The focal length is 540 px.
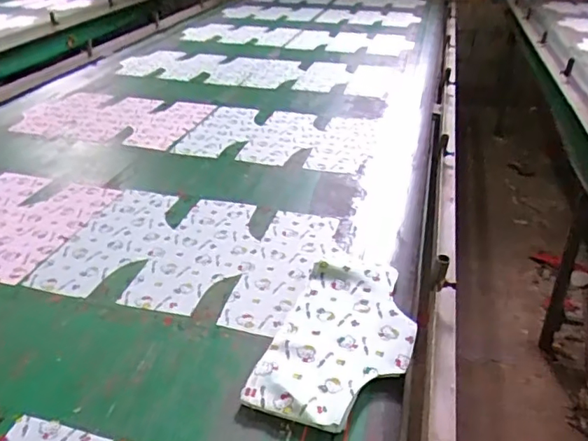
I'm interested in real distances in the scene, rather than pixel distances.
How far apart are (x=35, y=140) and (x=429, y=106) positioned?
113.8 cm

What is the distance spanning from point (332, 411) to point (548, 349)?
1749 millimetres

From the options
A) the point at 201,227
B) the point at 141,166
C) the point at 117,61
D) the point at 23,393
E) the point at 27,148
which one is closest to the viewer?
the point at 23,393

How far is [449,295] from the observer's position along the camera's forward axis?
2.748 feet

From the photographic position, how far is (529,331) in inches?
84.55

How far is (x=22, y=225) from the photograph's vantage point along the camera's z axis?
1036 mm

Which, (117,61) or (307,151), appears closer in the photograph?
(307,151)

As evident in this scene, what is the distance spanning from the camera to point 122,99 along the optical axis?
176.2 cm

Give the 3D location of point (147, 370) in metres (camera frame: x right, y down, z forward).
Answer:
(-0.195, 0.199, 0.716)

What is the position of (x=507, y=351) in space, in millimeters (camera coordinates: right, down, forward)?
(793, 486, 2007)

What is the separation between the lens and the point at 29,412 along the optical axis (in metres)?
0.66

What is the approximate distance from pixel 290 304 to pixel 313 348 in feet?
0.35

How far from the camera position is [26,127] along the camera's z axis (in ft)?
5.03

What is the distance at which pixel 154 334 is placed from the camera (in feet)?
2.52

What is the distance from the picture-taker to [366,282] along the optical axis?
0.84 m

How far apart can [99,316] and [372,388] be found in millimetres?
416

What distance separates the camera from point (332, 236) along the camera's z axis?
0.99 meters

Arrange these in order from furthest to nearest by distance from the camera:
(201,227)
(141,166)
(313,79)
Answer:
(313,79) → (141,166) → (201,227)

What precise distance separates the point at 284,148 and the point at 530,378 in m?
1.26

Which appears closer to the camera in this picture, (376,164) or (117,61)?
(376,164)

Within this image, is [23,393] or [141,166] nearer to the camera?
[23,393]

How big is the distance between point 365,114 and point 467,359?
38.49 inches

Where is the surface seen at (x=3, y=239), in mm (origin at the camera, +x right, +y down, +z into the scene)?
(-532, 35, 987)
